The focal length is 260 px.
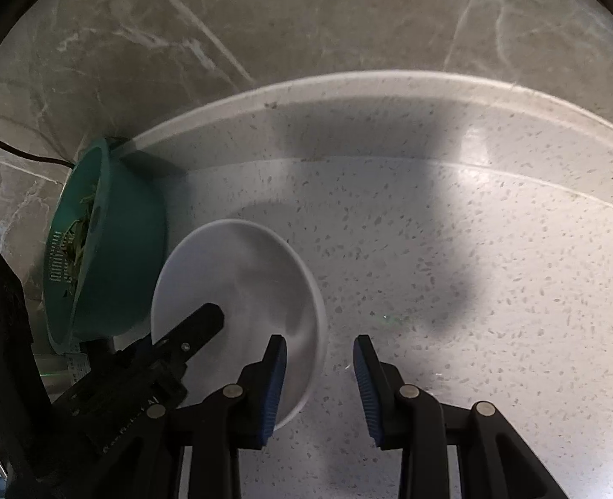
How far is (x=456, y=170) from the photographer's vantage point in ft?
0.481

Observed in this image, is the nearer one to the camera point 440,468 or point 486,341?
point 440,468

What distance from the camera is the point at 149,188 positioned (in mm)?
213

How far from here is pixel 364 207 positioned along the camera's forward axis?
0.542 feet

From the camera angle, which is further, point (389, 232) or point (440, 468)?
point (389, 232)

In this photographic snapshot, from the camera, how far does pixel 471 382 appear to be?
0.381 ft

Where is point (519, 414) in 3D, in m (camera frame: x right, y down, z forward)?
(0.132, 0.098, 0.096)

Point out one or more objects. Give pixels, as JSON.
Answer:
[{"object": "grey marble wall", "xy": [274, 27]}]

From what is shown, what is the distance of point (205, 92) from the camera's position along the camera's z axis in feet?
0.536

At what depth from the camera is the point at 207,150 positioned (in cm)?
20.5

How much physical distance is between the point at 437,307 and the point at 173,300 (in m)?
0.155

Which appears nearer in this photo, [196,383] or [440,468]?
[440,468]

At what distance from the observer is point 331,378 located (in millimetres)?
149

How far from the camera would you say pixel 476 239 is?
0.134 m

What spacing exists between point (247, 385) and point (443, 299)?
11.6cm

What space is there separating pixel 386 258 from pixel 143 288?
0.696 feet

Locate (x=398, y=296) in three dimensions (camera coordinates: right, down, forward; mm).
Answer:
(54, 27, 145)

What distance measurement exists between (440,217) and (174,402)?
179 millimetres
